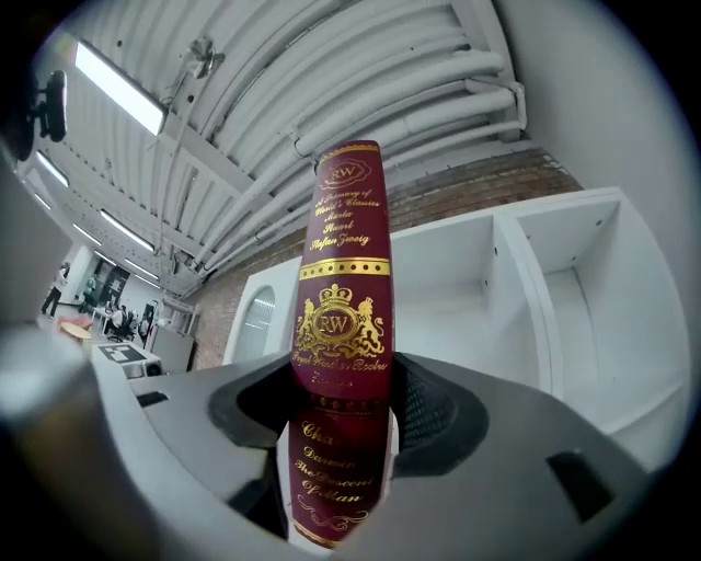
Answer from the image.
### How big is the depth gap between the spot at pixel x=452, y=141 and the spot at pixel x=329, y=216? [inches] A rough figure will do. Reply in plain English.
18 inches farther.

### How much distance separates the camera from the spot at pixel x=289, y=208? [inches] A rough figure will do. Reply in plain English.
Depth: 43 inches.

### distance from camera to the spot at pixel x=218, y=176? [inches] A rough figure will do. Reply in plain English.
Depth: 40 inches.

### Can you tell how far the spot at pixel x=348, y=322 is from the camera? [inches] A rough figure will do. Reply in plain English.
3 inches.

